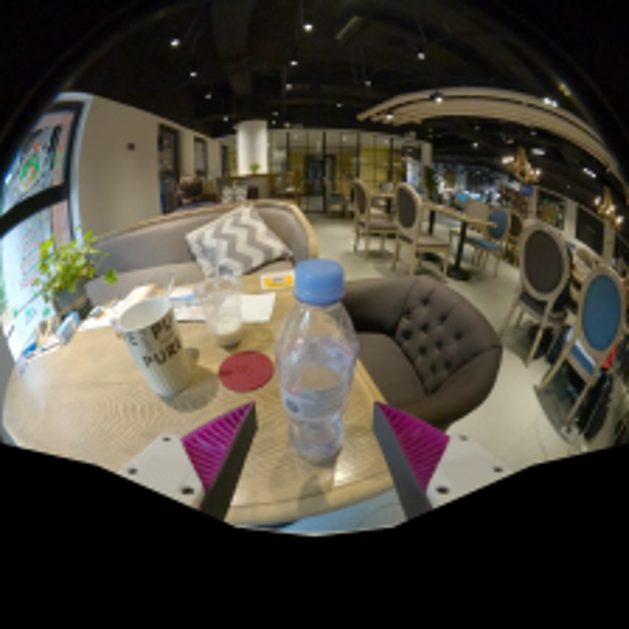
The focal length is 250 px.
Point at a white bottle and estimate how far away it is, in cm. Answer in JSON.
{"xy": [318, 343], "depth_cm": 16.4}
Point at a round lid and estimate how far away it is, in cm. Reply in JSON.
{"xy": [318, 282], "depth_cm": 15.4}
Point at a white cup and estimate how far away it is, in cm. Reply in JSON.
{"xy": [150, 329], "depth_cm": 25.4}
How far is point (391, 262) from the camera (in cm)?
288.8
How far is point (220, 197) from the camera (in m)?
3.745
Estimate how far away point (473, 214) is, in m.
3.064
